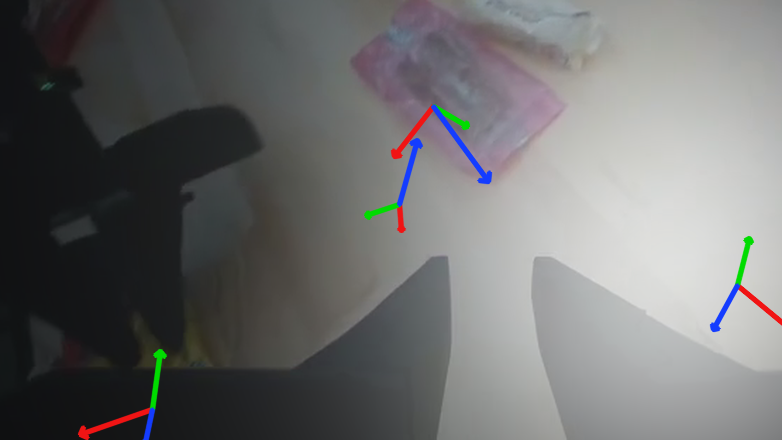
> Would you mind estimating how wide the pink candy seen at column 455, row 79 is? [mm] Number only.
53
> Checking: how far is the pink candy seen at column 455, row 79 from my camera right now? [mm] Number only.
220
